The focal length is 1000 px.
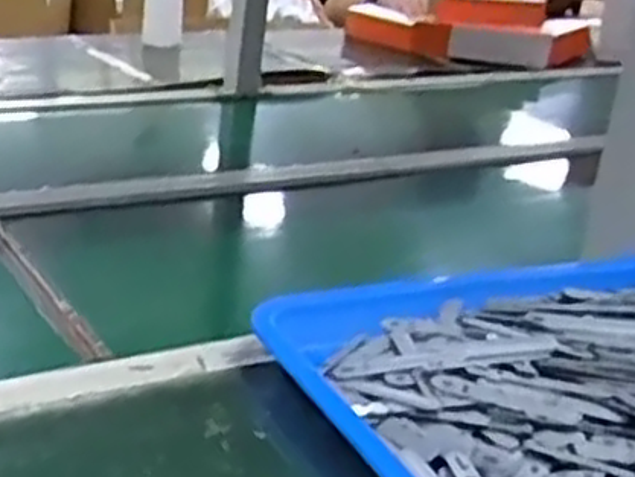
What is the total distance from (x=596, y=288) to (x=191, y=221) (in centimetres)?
67.8

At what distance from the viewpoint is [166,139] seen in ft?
6.318

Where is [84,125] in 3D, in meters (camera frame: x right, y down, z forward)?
(-0.484, -0.233, 2.015)

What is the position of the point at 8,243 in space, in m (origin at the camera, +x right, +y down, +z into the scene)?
(-0.286, 0.005, 0.890)

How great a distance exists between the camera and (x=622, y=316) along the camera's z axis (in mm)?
861

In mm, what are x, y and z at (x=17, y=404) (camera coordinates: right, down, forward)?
(-202, 112, 652)

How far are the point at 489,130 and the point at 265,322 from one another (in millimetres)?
1447

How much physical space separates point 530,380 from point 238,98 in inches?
34.25

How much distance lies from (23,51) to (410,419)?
1171mm

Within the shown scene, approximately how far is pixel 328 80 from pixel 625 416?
104.0 cm

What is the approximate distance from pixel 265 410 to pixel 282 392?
0.078 ft

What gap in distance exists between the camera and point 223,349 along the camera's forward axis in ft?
2.503

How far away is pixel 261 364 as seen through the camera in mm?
744

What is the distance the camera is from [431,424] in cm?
67.7

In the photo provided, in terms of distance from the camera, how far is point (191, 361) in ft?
2.439

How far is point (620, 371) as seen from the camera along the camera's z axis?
2.459 feet

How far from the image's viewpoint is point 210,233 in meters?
1.480

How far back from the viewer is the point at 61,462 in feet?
1.983
